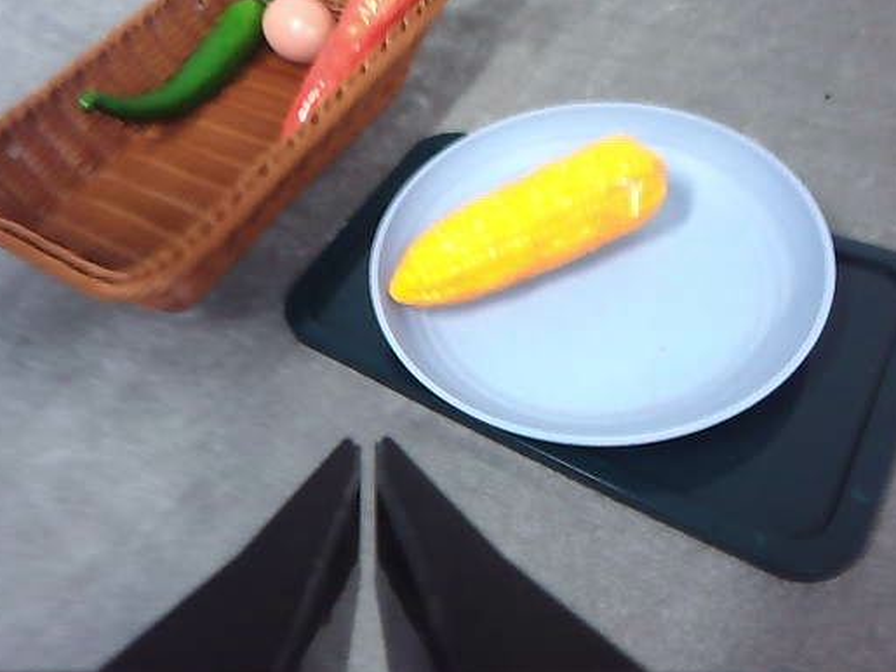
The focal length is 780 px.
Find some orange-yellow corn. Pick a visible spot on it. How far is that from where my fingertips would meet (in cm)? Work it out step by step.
Where the fingertips would meet: at (369, 461), depth ~ 12.3 cm
Orange-yellow corn: at (529, 223), depth ~ 35.1 cm
Forward = object depth - fingertip depth = 35.1 - 12.3 = 22.8 cm
Right of the fingertips ~ 7.3 cm
Down from the fingertips ~ -5.2 cm
Straight-line distance = sqrt(forward**2 + right**2 + down**2) = sqrt(22.8**2 + 7.3**2 + (-5.2)**2) = 24.5 cm
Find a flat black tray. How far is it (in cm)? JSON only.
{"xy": [820, 465], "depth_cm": 29.9}
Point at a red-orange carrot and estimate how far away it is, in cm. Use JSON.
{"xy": [355, 23], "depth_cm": 45.3}
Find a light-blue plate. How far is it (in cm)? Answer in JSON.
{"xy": [698, 309], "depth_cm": 35.0}
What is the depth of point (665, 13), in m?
0.506
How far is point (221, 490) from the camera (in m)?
0.348
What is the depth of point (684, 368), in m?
0.334
